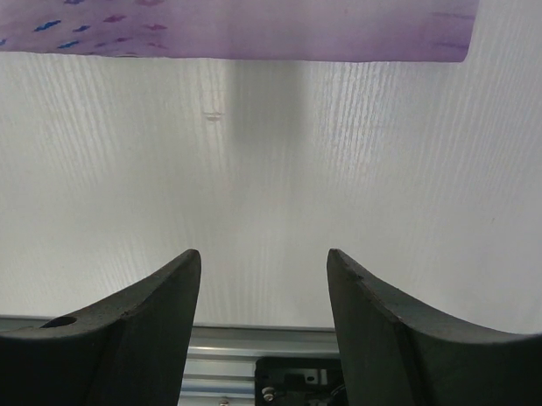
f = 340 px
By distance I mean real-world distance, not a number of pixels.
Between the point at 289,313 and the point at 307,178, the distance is 12.3cm.
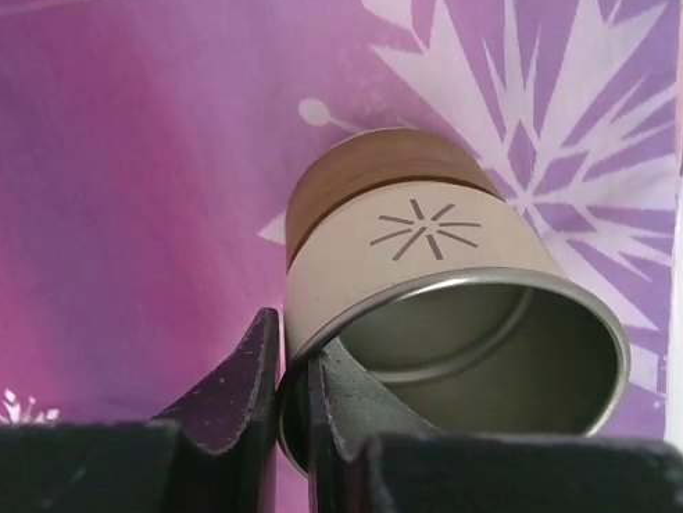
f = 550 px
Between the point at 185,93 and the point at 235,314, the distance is 8.2cm.
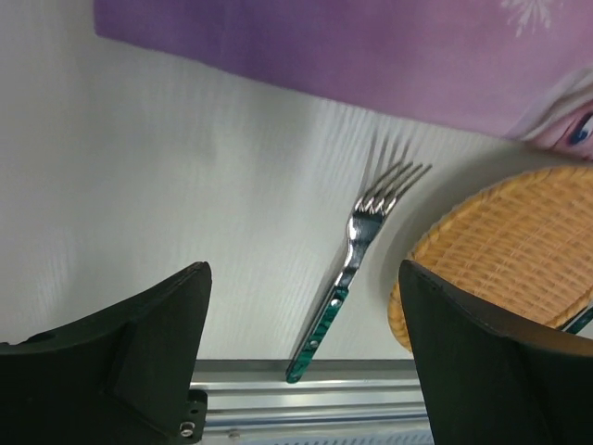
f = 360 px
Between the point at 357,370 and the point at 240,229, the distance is 19.2cm.
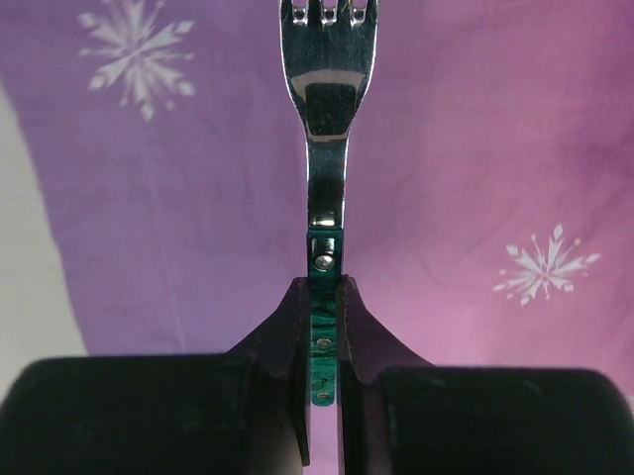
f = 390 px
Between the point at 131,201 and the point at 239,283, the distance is 5.7cm.
